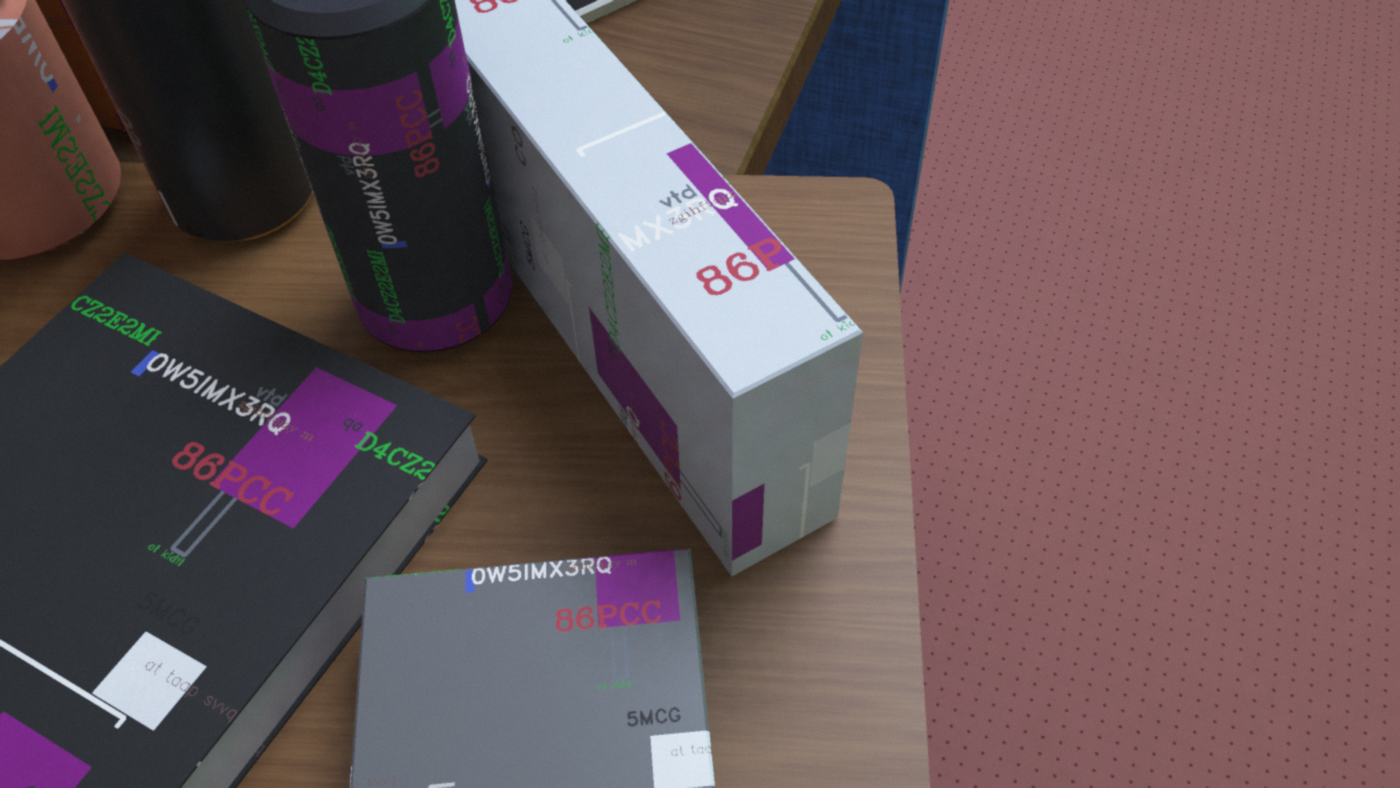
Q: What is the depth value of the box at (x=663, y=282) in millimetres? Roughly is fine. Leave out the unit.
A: 319
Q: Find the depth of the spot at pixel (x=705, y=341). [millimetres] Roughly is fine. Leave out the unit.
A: 307
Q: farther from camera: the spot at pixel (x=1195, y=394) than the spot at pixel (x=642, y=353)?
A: yes
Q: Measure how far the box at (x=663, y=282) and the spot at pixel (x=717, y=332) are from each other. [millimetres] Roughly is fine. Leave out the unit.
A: 21
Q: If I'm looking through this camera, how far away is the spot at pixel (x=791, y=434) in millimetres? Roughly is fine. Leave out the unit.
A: 326
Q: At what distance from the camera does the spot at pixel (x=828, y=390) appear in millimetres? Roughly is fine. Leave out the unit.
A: 320
